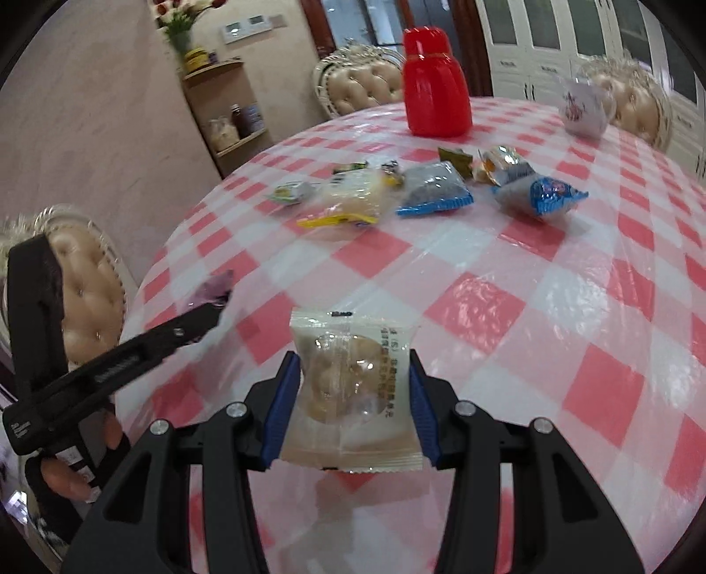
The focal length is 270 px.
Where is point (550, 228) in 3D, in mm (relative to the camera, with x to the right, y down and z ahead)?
(195, -61, 210)

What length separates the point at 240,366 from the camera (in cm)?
19.3

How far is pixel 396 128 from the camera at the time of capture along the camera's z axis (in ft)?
1.799

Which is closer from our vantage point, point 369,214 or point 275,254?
point 369,214

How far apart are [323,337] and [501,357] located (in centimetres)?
10.9

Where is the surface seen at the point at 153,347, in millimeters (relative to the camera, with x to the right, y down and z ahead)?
(-102, 29, 110)

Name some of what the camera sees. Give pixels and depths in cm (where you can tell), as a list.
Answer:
- clear wrapped pastry packet [353,389]
- red plastic jar [435,84]: 36.9 cm

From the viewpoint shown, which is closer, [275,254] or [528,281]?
[528,281]

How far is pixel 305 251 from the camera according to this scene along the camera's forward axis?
27.4 cm

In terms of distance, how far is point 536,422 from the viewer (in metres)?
0.062

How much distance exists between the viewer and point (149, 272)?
14.60 inches

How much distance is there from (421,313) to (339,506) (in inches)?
5.35

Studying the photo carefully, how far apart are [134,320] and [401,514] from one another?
1.247 ft

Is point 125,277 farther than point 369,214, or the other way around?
point 125,277

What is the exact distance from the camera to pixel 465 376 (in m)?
0.145

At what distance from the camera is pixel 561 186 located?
0.614 feet

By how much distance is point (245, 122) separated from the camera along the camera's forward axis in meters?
0.921

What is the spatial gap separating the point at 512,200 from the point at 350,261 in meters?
0.173
